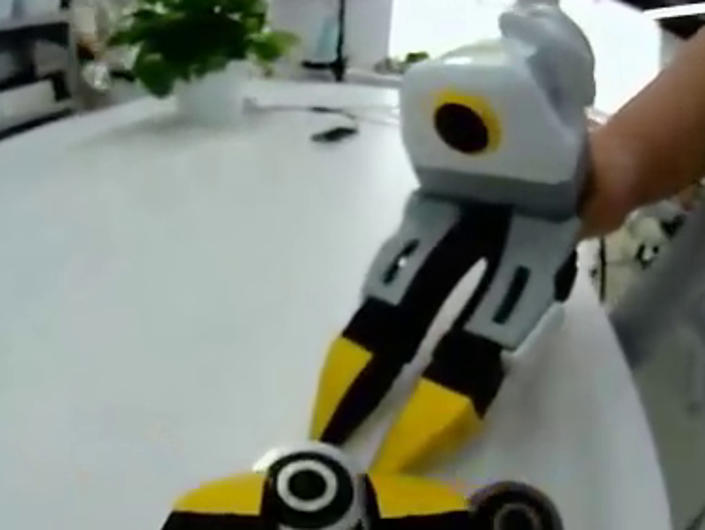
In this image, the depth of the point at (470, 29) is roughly 416.2 cm.
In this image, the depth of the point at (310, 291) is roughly 24.9 cm.
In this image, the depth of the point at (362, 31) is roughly 439.8 cm.
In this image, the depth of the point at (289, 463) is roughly 12.3 cm.
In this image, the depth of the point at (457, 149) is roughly 15.1 cm.
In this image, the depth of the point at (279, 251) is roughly 29.1 cm.
